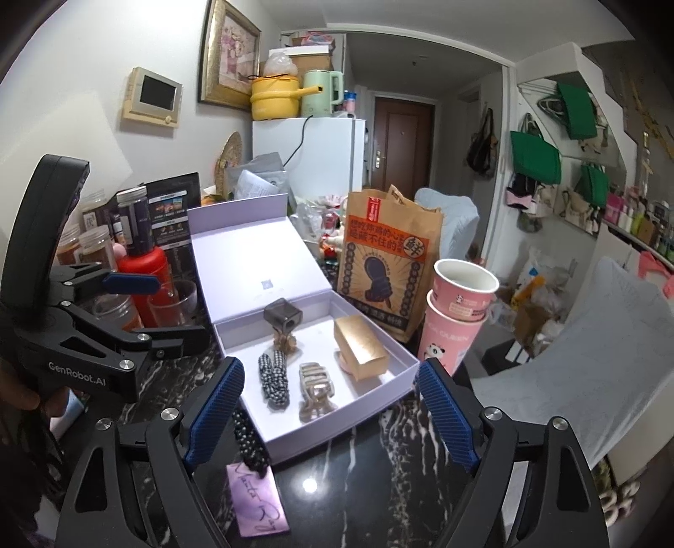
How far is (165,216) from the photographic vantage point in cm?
44.2

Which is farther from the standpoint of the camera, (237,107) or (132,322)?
(237,107)

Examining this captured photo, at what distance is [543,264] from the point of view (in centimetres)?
154.0

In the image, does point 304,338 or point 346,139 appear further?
point 346,139

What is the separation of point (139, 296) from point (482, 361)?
62.68 inches

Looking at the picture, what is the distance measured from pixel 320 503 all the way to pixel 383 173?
404.0 cm

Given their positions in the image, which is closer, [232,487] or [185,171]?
[232,487]

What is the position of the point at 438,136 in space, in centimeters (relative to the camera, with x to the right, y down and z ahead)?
(156.3, -221.8, 310.2)

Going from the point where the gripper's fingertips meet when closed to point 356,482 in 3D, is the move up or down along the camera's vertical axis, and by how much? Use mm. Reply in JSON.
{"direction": "down", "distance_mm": 182}

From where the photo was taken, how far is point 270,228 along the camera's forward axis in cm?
53.7

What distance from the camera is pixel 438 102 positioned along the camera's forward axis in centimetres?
286.3

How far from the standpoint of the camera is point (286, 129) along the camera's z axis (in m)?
0.98

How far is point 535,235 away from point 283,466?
2.33m

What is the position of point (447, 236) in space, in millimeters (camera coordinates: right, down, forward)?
(294, -129, 602)

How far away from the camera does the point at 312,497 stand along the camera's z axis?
0.697 ft

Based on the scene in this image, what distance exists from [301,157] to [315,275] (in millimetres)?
790

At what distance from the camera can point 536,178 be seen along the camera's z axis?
1.28 metres

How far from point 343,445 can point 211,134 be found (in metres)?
1.07

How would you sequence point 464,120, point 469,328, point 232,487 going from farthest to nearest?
point 464,120 → point 469,328 → point 232,487

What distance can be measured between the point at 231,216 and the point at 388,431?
48.7 cm

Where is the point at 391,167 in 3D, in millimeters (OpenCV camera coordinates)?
(906, -1825, 3585)

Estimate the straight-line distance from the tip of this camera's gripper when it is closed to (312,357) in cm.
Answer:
28.6

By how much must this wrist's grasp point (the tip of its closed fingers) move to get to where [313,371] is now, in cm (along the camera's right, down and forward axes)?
(-2.4, 6.6, 17.9)

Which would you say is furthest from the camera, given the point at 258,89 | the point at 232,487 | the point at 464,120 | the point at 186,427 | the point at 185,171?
the point at 464,120

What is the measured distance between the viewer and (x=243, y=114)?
39.56 inches

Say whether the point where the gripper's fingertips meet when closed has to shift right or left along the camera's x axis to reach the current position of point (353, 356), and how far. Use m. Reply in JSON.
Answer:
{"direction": "right", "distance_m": 0.027}

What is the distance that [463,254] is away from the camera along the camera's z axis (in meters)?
0.63
